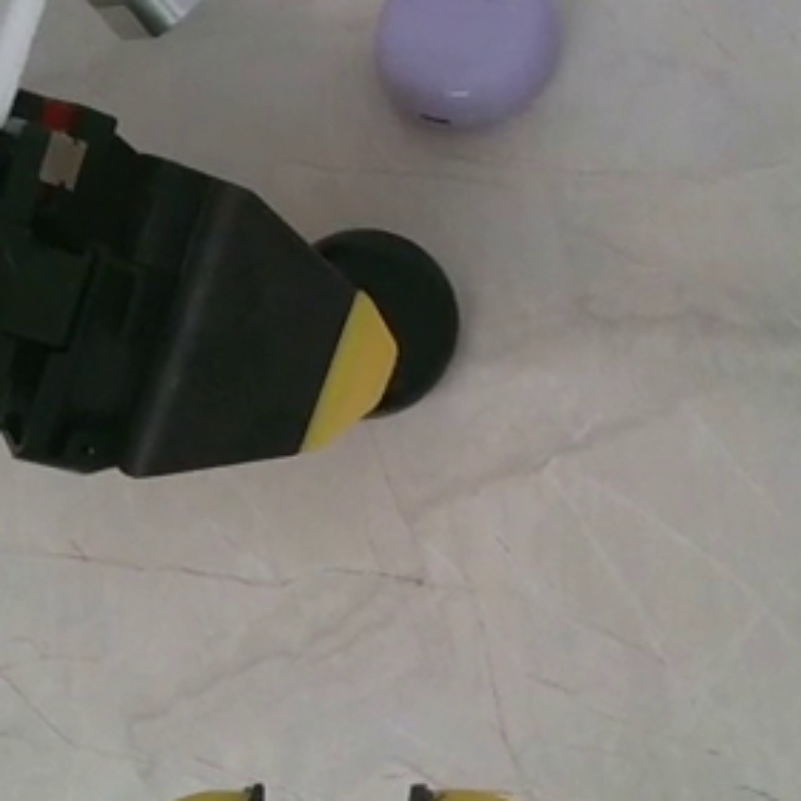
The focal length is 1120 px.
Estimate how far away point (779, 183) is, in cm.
28.6
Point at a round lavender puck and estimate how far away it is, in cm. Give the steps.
Location: (466, 38)
Opposite edges: (377, 38), (560, 38)
Apparent size = 560 - 377 = 183 px
True size ≈ 5.0 cm
Distance = focal length × true size / apparent size = 1120 × 5.0 / 183 = 30.6 cm
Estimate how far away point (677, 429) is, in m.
0.279
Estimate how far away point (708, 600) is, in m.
0.268
